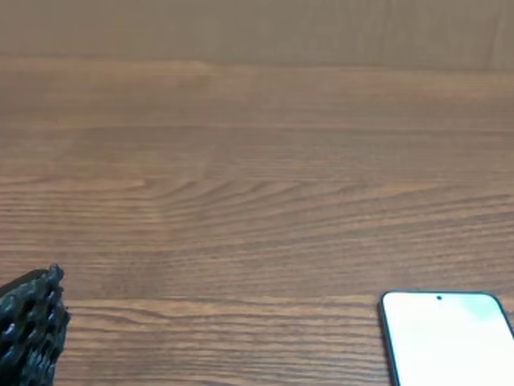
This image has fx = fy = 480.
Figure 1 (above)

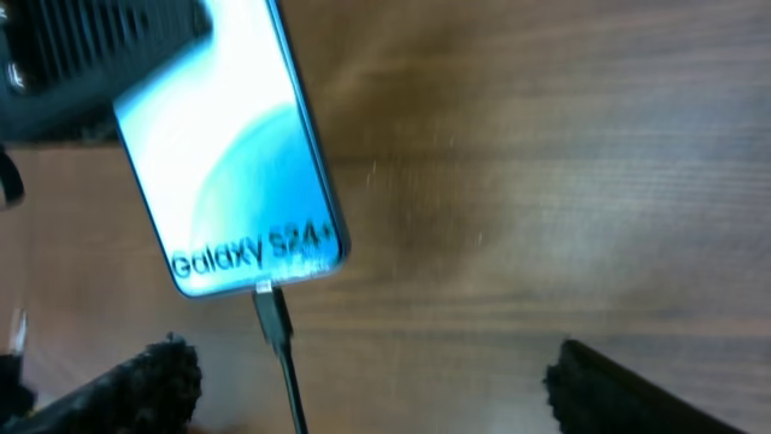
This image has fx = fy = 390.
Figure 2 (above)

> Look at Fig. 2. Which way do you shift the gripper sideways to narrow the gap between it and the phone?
left
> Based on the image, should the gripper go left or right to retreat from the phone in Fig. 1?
left
